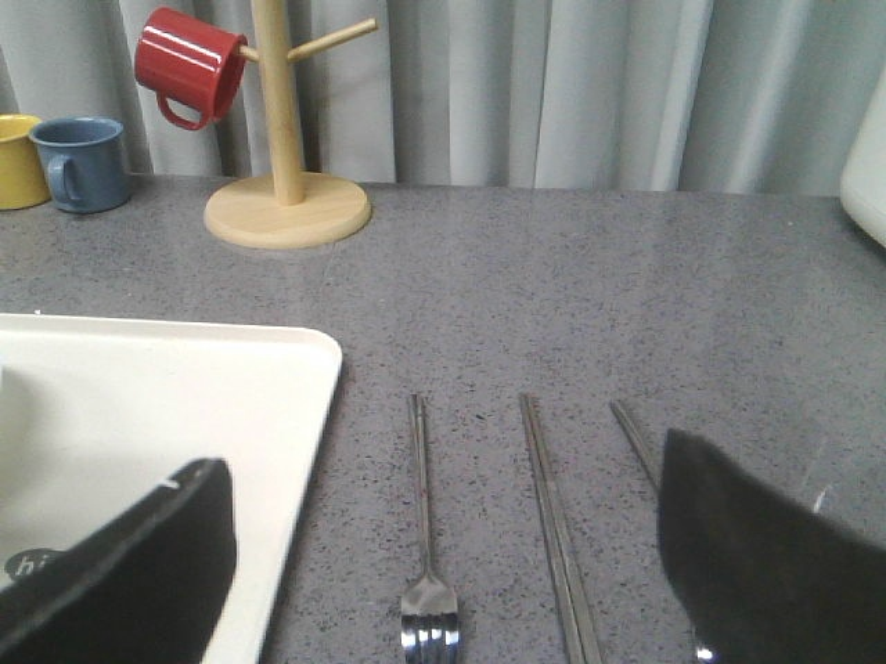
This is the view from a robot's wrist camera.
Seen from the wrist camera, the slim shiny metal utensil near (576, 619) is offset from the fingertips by six centimetres to the right.
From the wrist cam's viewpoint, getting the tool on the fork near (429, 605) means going down.
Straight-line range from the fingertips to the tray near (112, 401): thirty-four centimetres.
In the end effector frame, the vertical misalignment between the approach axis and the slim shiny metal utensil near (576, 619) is sixteen centimetres down.
